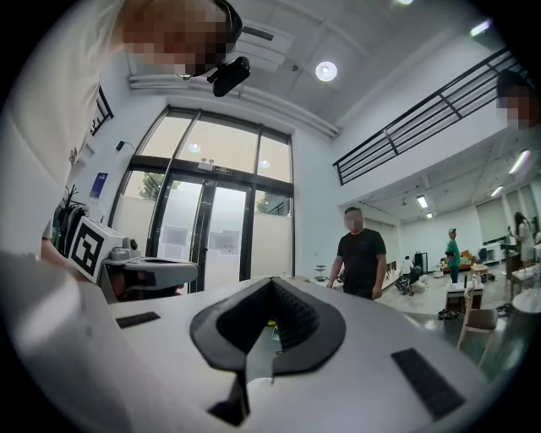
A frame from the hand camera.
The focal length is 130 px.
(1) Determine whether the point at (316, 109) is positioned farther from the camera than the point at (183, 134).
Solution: yep
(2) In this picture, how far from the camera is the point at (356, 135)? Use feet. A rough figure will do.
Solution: ~9 ft
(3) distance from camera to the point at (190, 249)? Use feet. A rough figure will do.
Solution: ~6 ft
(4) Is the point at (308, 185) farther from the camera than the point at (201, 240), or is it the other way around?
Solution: the point at (308, 185)
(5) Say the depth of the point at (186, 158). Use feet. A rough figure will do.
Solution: ~7 ft
